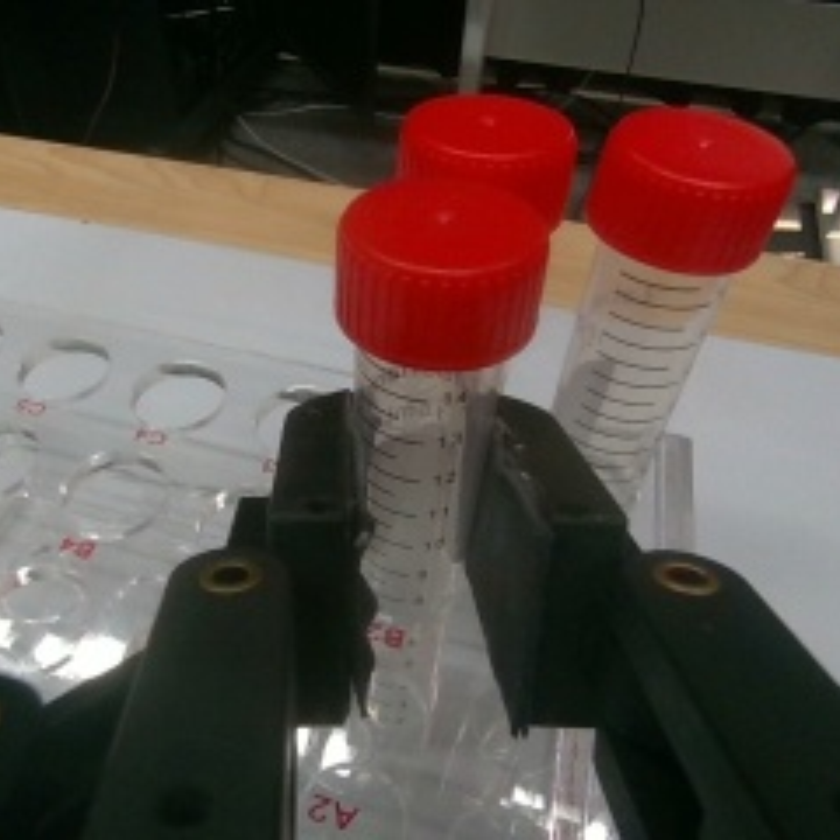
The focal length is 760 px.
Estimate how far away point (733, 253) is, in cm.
8.4
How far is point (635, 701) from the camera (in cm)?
7.0
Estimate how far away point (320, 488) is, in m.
0.077
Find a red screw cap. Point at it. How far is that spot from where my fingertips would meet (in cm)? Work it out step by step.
Where the fingertips would meet: at (398, 463), depth ~ 11.2 cm
Red screw cap: at (446, 239), depth ~ 5.9 cm
Ahead = object depth - fingertip depth = 5.9 - 11.2 = -5.3 cm
Right of the fingertips ~ 0.0 cm
Down from the fingertips ~ -2.0 cm
Distance = sqrt(ahead**2 + right**2 + down**2) = sqrt((-5.3)**2 + 0.0**2 + (-2.0)**2) = 5.7 cm
